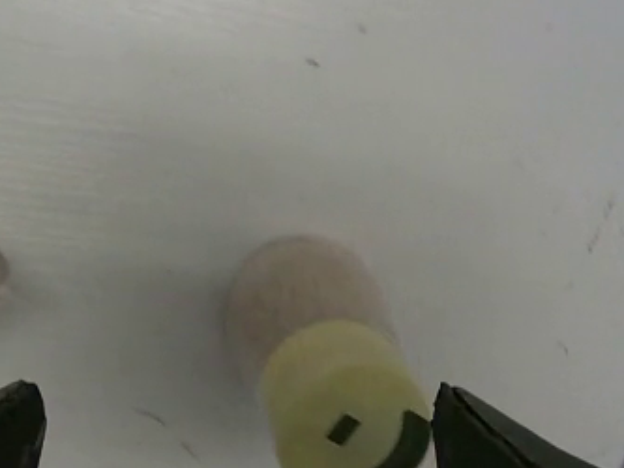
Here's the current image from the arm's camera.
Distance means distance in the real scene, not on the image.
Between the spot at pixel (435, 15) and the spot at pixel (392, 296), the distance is 113 mm.
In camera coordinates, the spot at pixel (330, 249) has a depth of 298 mm.
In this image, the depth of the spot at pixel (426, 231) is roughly 311 mm.
